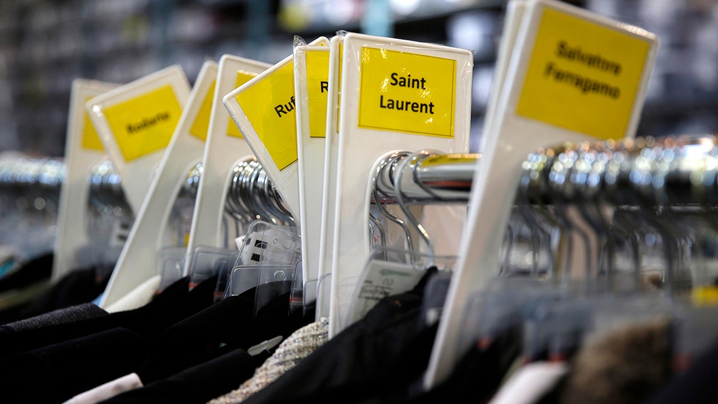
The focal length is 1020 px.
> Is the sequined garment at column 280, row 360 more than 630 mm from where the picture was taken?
Yes
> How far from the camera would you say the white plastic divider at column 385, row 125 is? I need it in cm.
It's 87.0 cm away.
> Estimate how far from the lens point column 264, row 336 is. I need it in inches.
It's 36.0 in away.
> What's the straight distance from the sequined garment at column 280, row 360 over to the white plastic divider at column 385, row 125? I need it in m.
About 0.216 m, straight-line.
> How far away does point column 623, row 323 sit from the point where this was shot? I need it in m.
Approximately 0.646 m.
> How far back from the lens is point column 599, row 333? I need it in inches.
It's 25.5 in away.
